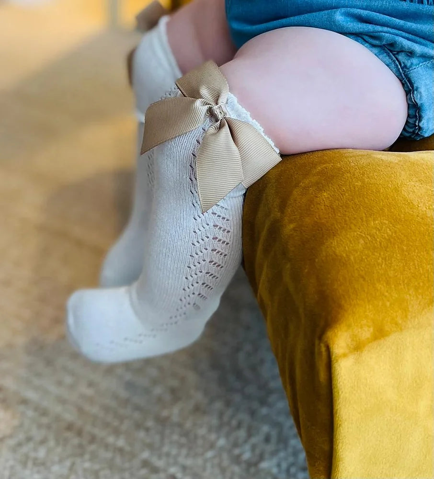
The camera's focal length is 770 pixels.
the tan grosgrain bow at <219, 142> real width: 8.5cm.
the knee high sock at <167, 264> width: 6.5cm.
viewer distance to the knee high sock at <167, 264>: 56.8cm.
